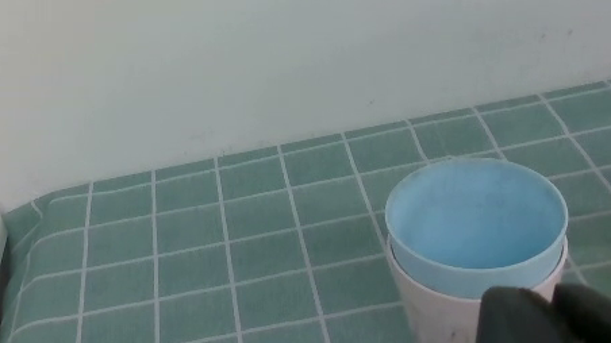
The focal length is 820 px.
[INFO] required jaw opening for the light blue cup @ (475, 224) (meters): 0.078
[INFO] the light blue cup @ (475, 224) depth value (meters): 0.418
